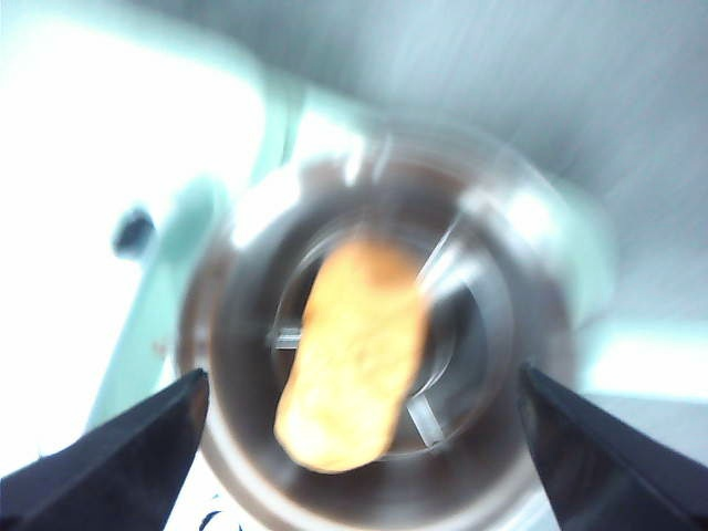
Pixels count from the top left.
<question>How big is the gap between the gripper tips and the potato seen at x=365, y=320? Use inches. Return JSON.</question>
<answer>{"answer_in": 2.8}</answer>
